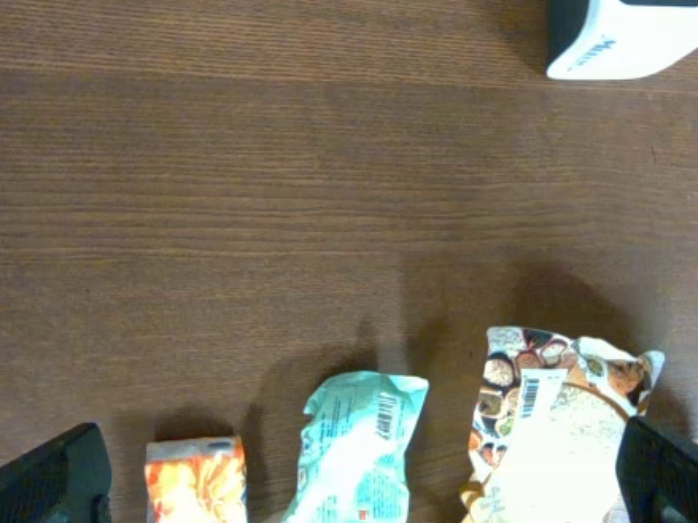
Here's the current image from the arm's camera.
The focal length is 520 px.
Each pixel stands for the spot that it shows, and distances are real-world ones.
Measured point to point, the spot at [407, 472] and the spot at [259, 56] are 27.4 centimeters apart.
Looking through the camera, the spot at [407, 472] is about 33.2 centimeters away.
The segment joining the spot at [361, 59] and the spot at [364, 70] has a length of 0.7 centimeters.
